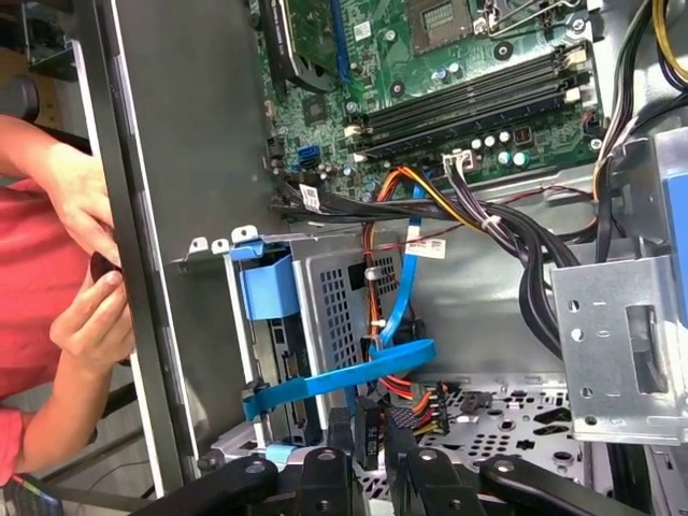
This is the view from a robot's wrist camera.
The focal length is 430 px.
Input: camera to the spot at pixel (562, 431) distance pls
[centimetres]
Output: 23.7 cm
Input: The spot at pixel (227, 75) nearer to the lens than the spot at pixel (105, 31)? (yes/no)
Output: no
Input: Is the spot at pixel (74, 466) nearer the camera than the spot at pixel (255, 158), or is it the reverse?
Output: the spot at pixel (255, 158)
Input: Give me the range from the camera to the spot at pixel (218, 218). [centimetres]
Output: 30.1 cm
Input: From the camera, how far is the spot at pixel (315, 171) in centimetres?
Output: 35.2 cm
